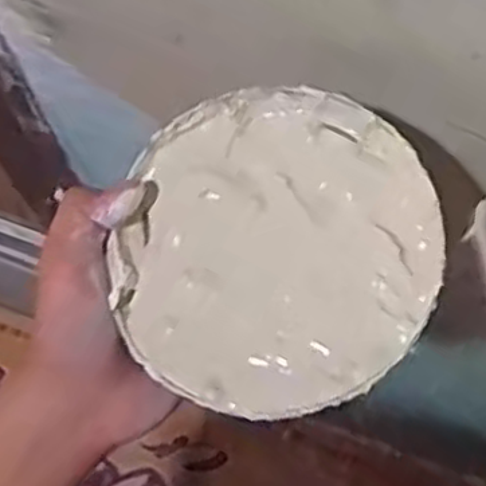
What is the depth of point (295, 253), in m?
0.395
